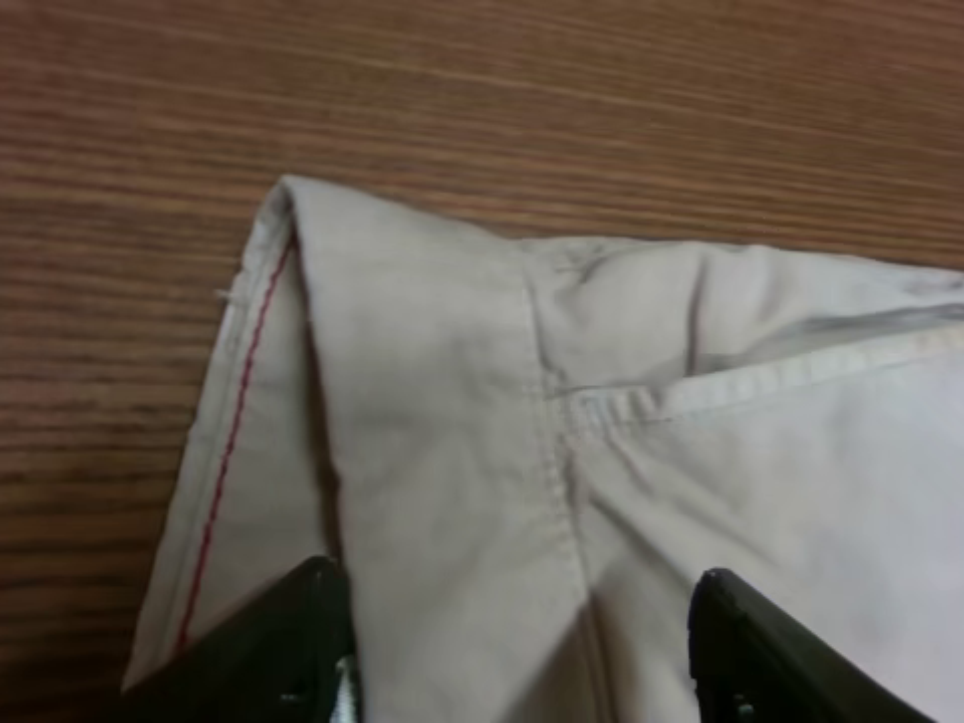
Q1. You're trying to reach the cloth at pixel (573,420). Move left or right?
A1. right

Q2. From where this photo was taken, how far away is the cloth at pixel (573,420) (millimetres)? Leave out the unit.
A2. 132

